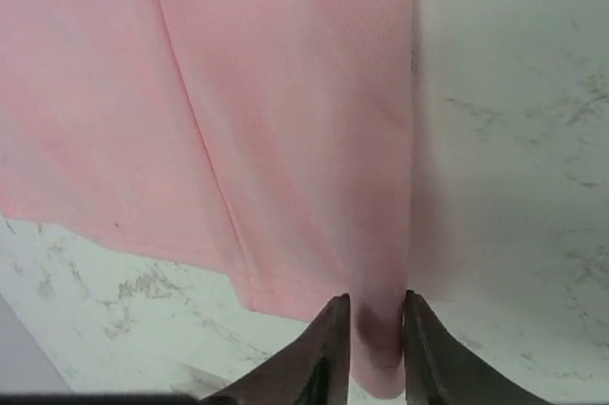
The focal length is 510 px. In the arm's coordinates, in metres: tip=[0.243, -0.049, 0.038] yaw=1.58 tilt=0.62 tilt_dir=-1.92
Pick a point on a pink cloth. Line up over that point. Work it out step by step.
Pink cloth: at (183, 95)
Where the gripper would land: (422, 253)
Offset right in the image ≈ -0.105 m
Offset up in the image ≈ 0.032 m
Image right, in the arm's axes = (cos(yaw), sin(yaw)) = (cos(1.58), sin(1.58)) = (-0.009, 1.000)
Image up, in the arm's axes = (-sin(yaw), cos(yaw)) = (-1.000, -0.009)
Move = offset right × image right + offset up × image up = -0.105 × (-0.009, 1.000) + 0.032 × (-1.000, -0.009) = (-0.031, -0.105) m
New position = tip + move = (0.243, -0.049) + (-0.031, -0.105) = (0.212, -0.154) m
Distance to move = √((-0.031)² + (-0.105)²) = 0.109 m
Already lined up (within 0.02 m)? 0.109 ≥ 0.02, so no
